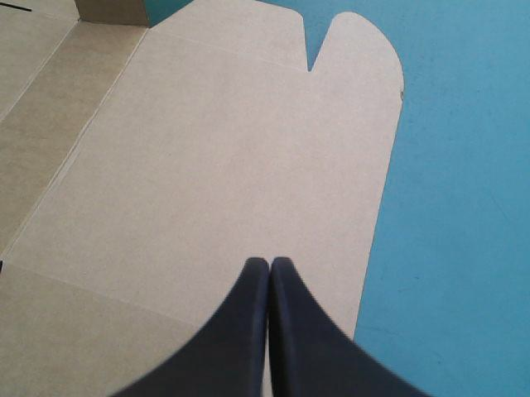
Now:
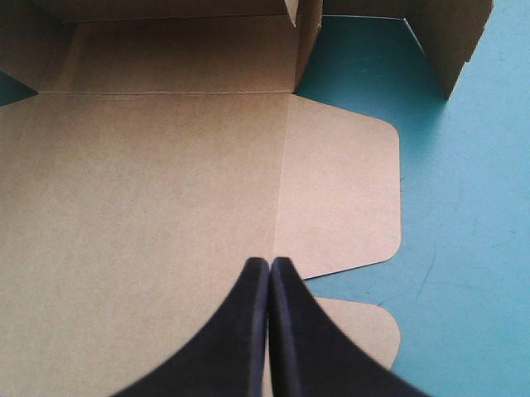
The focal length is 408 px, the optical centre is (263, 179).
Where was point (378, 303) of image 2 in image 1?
hidden
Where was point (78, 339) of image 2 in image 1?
out of view
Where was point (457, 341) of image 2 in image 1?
hidden
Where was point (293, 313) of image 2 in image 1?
on the gripper
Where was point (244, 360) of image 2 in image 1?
on the gripper
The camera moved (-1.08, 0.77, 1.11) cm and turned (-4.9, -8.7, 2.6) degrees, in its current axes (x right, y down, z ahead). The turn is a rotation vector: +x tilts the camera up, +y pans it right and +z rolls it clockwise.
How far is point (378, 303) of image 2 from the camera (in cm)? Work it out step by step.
Match in image 1: hidden, so can't triangulate
Estimated depth ≈ 29.8 cm
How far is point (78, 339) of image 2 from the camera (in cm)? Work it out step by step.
Match in image 1: out of view, so can't triangulate
Estimated depth ≈ 31.1 cm
